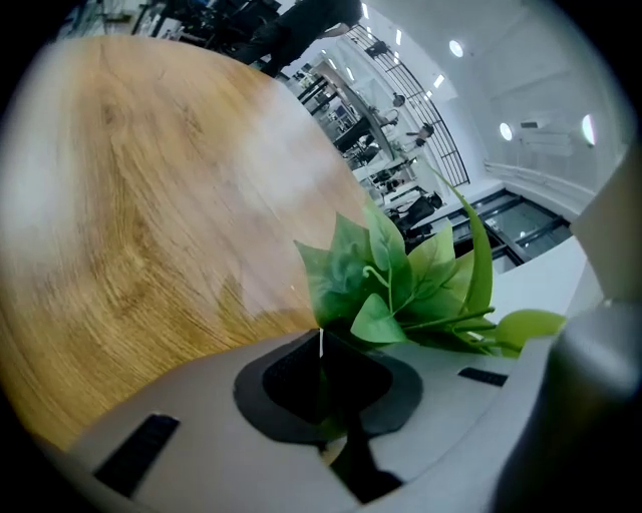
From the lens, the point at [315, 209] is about 0.247 meters away.
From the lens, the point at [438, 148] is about 3.731 meters away.
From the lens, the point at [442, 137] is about 3.515 meters away.
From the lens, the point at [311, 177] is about 0.285 meters away.
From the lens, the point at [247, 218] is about 0.133 meters away.
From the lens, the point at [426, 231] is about 4.233 meters away.
